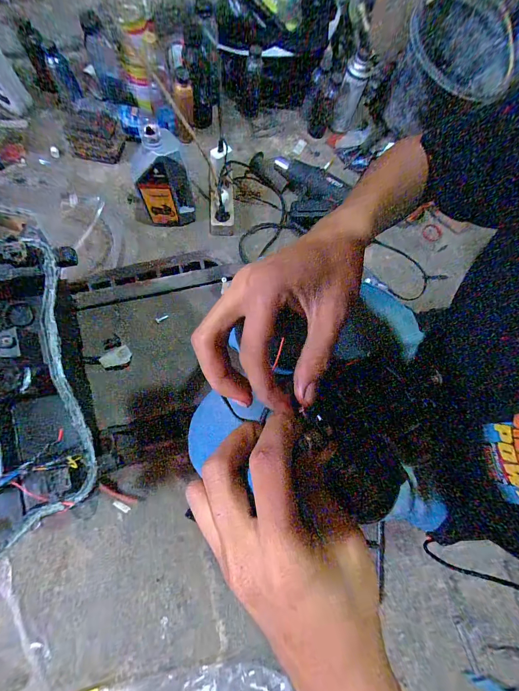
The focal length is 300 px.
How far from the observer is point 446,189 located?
691 millimetres

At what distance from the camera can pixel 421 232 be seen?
0.81 metres

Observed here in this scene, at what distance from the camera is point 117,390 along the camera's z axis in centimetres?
36.8

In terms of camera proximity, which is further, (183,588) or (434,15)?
(434,15)

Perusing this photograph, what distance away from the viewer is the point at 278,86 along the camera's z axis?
0.83 meters

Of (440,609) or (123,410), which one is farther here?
(440,609)

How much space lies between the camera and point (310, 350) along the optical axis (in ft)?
0.65

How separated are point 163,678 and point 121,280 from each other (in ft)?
2.27

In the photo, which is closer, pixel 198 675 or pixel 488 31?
pixel 198 675

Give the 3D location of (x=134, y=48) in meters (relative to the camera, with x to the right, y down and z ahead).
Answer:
(-0.267, -0.636, 0.640)

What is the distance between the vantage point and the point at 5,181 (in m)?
0.65

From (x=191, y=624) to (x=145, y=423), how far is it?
46.9 centimetres

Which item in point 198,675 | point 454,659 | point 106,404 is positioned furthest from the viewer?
point 454,659

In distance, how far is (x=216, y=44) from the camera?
743 mm

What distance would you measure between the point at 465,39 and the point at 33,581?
1521 millimetres

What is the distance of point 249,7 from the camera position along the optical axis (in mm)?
761

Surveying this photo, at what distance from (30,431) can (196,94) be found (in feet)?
2.72

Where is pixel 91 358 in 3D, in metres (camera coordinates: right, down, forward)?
(-0.206, 0.016, 0.366)

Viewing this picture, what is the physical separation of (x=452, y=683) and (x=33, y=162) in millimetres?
1510

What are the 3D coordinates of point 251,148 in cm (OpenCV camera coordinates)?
(-2.0, -52.4, 79.4)

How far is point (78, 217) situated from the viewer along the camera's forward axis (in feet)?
2.26

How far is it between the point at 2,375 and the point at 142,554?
0.47 meters

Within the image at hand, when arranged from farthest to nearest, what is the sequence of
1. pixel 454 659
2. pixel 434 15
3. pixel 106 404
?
pixel 434 15 → pixel 454 659 → pixel 106 404
